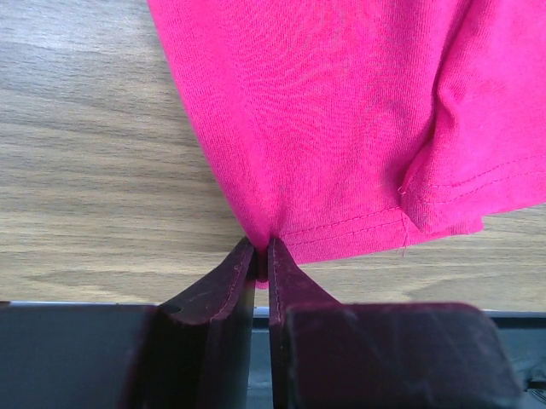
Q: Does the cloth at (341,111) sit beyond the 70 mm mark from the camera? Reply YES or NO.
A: YES.
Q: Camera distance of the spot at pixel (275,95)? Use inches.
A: 4.2
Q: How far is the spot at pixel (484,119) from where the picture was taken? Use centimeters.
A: 11.6
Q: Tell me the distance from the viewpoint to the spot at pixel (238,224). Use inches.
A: 5.6
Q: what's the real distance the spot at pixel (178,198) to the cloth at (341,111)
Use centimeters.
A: 6.9
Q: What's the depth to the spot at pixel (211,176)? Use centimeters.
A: 12.6
